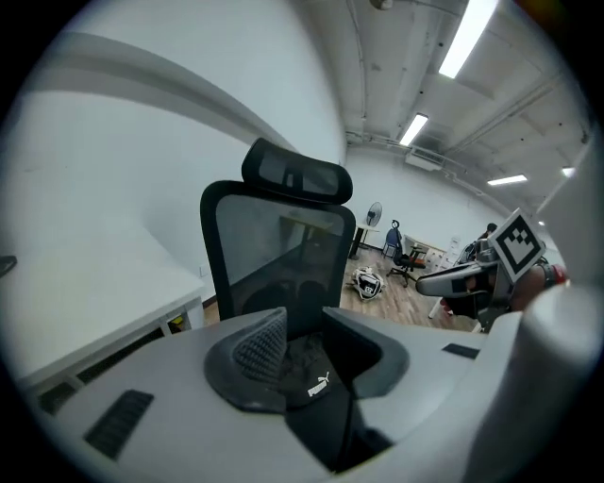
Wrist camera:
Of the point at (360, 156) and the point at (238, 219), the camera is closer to the point at (238, 219).
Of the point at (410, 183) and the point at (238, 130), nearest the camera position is the point at (238, 130).
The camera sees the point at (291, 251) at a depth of 454 mm.
